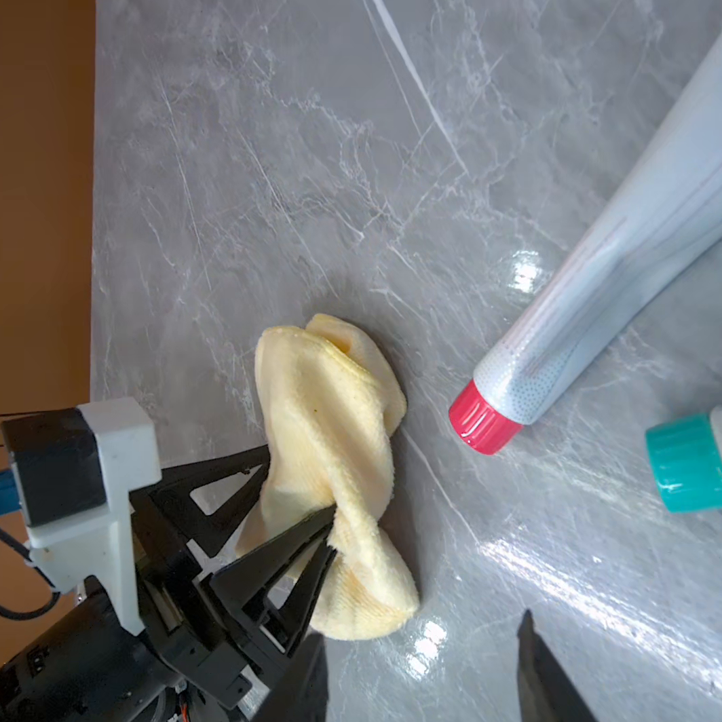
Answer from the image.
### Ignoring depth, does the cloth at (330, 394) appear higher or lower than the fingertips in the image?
Higher

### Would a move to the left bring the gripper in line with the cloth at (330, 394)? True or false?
True

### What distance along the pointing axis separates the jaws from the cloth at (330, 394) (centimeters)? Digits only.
14.7

